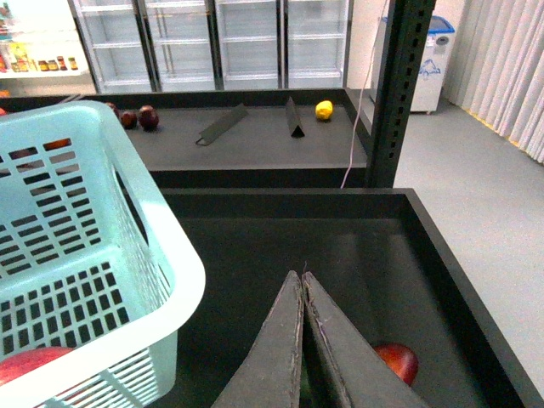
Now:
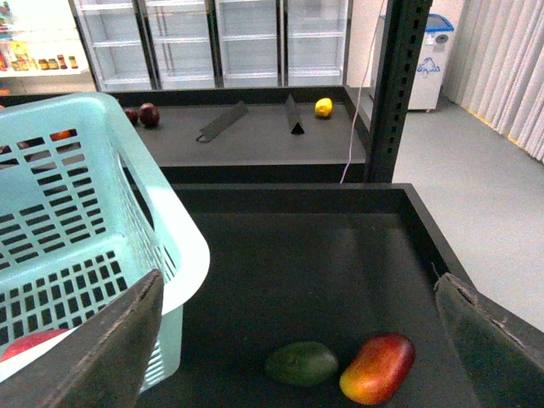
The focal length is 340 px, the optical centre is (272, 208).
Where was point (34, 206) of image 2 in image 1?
[26, 217]
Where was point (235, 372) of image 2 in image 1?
hidden
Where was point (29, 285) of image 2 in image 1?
[21, 297]
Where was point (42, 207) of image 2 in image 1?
[35, 218]
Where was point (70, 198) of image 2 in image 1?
[64, 208]
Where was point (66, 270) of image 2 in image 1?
[60, 282]
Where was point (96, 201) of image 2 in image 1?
[91, 211]
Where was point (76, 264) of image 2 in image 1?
[70, 276]
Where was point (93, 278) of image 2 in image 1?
[88, 290]
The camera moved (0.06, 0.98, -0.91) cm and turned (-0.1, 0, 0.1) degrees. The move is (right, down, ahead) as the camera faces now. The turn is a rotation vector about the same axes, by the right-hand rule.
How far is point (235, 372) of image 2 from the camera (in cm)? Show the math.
Same point in image 1: hidden, so can't triangulate
Estimated depth ~ 48.4 cm
